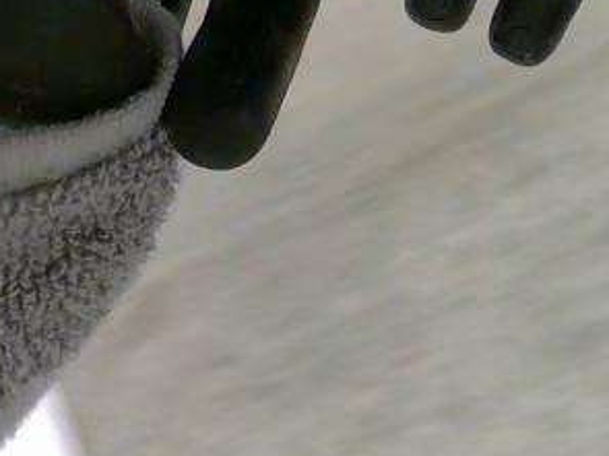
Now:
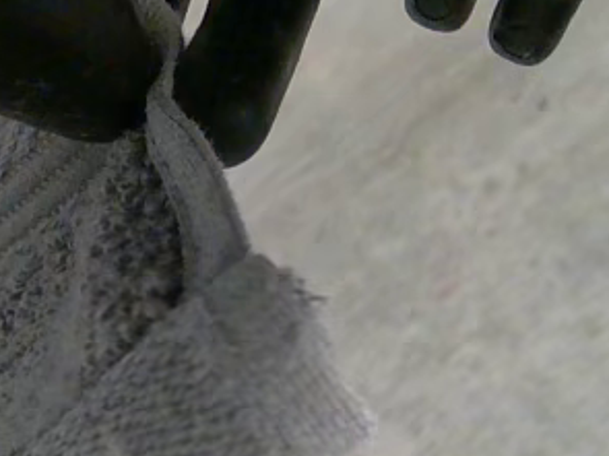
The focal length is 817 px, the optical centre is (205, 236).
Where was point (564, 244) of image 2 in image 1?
[540, 327]
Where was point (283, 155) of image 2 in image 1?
[244, 186]
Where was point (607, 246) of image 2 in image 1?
[586, 335]
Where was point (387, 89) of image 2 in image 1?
[366, 127]
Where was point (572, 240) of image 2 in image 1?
[549, 323]
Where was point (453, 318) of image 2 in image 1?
[411, 391]
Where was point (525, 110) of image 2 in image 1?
[514, 175]
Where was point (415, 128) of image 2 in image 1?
[393, 175]
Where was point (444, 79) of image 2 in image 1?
[430, 125]
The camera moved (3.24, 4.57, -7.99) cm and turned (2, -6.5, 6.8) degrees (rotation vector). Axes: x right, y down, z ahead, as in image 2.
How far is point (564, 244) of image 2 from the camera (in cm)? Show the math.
Same point in image 1: (540, 327)
Lens distortion: small
With the camera's turn undone = (540, 327) rotated by (-2, 6.5, -6.8) degrees = (666, 313)
Disparity in x = 666 - 564 = 102 px
Pixels from centre = 666 - 205 = 461 px
Depth = (focal length · move right - pixels from centre · move ahead) / disparity = (817 · 3.24 - 461 · (-7.99)) / 102 = (2647.08 - (-3683.39)) / 102 = 6330.47 / 102 = 62.1 cm
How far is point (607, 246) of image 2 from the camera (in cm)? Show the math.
Same point in image 1: (586, 335)
Lens distortion: small
With the camera's turn undone = (586, 335) rotated by (-2, 6.5, -6.8) degrees = (719, 317)
Disparity in x = 719 - 607 = 112 px
Pixels from centre = 719 - 205 = 514 px
Depth = (focal length · move right - pixels from centre · move ahead) / disparity = (817 · 3.24 - 514 · (-7.99)) / 112 = (2647.08 - (-4106.86)) / 112 = 6753.94 / 112 = 60.3 cm
